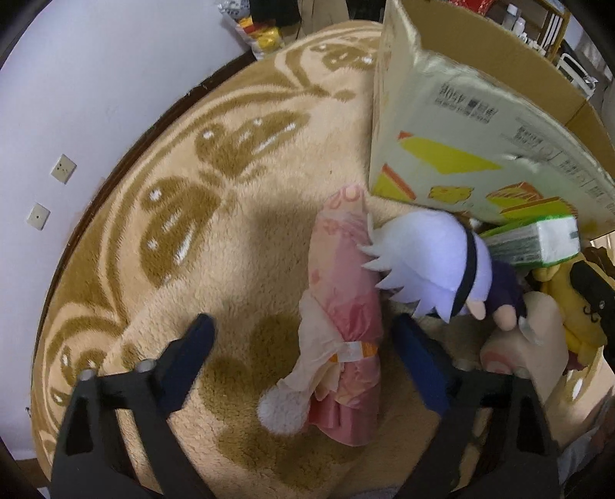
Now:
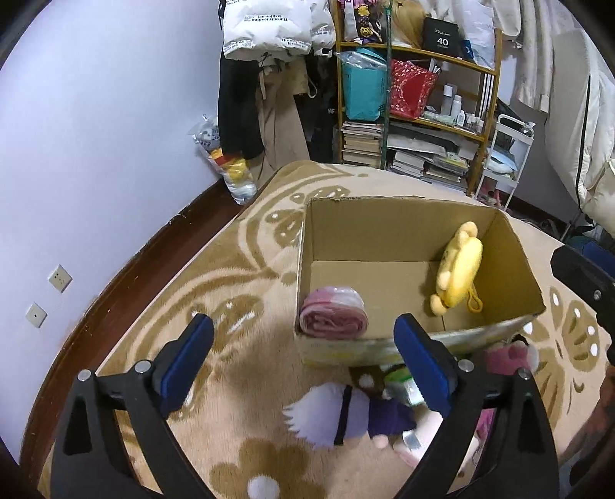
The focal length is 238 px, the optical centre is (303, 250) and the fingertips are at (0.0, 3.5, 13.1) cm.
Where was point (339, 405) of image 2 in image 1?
[462, 239]
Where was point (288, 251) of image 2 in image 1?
[343, 72]
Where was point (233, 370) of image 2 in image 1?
[257, 194]
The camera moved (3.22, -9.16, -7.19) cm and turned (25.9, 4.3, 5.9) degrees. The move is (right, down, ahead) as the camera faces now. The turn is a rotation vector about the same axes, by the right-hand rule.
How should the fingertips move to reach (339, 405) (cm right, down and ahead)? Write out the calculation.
Same point in image 1: (462, 239)
Lens distortion: large, but it mostly cancels out here
Corrected for the turn = (462, 239) rotated by (-25.9, -4.3, -5.9) degrees = (451, 333)
Disparity in x = 451 - 339 = 112 px
Pixels from centre = 451 - 303 = 148 px
Depth = (focal length · move right - pixels from centre · move ahead) / disparity = (238 · 3.22 - 148 · (-7.19)) / 112 = (766.36 - (-1064.12)) / 112 = 1830.48 / 112 = 16.3 cm
Right of the camera ≈ 2.9 cm
Down from the camera ≈ 12.7 cm
Offset = (right, down, depth) - fingertips = (2.9, 12.7, 16.3) - (0.0, 3.5, 13.1) = (2.9, 9.2, 3.2) cm
Between the fingers? no
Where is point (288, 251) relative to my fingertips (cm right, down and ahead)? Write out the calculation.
Same point in image 1: (343, 72)
Lens distortion: too large to triangulate
Depth by eye ≈ 35.0 cm
Right of the camera = (x - centre x) · depth / focal length = (288 - 303) · 35.0 / 238 = -2.2 cm
Down from the camera = (y - centre y) · depth / focal length = (251 - 250) · 35.0 / 238 = 0.1 cm
Offset = (right, down, depth) - fingertips = (-2.2, 0.1, 35.0) - (0.0, 3.5, 13.1) = (-2.2, -3.4, 21.9) cm
Between the fingers? no
